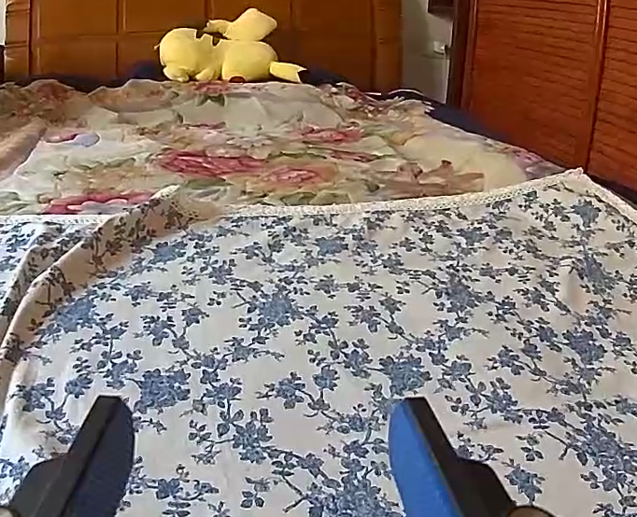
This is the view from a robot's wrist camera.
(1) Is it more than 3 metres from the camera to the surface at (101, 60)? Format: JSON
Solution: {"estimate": false}
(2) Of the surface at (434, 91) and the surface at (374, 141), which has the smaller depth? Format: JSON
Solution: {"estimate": "surface at (374, 141)"}
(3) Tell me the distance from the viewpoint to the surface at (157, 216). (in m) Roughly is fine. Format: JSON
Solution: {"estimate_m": 0.8}
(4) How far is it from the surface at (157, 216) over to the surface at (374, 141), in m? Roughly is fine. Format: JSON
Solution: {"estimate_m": 0.7}
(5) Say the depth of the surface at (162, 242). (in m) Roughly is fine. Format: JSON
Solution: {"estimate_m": 0.8}
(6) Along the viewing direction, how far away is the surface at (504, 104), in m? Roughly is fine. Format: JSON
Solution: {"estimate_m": 1.6}
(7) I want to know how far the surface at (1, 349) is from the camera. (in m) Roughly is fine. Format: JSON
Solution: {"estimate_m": 0.5}
